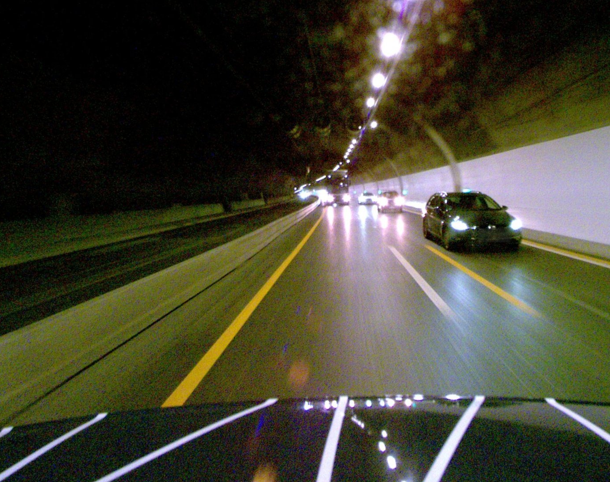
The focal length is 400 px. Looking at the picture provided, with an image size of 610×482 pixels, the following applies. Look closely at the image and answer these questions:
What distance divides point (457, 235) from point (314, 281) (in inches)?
199

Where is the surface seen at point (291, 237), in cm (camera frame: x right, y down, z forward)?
(-38, -19, 1526)

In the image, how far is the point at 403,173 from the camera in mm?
40883

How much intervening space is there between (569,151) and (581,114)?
1.55 meters

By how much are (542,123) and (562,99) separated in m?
1.70

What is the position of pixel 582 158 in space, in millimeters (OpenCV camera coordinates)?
(7951, -2305, 10532)

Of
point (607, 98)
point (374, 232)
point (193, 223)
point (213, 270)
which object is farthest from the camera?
point (193, 223)

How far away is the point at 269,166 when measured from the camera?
167ft

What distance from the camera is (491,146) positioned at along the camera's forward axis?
1644 cm

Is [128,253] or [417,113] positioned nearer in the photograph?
[128,253]

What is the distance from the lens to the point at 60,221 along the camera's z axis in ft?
48.7

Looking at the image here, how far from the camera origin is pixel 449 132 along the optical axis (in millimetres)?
20308

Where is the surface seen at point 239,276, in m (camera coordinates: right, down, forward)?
(-1.27, 0.70, 8.61)

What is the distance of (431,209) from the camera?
12085 mm

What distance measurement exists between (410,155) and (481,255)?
24.5 metres

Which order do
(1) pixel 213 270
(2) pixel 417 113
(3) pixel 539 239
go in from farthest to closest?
1. (2) pixel 417 113
2. (3) pixel 539 239
3. (1) pixel 213 270

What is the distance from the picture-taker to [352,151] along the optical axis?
57.8 m

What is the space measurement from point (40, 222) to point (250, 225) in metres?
9.49

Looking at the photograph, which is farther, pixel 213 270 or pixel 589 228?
pixel 589 228

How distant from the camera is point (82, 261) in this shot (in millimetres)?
11668

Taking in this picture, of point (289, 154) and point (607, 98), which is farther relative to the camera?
point (289, 154)

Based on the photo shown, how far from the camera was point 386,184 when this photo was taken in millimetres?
54744

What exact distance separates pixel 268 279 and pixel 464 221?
19.3 feet
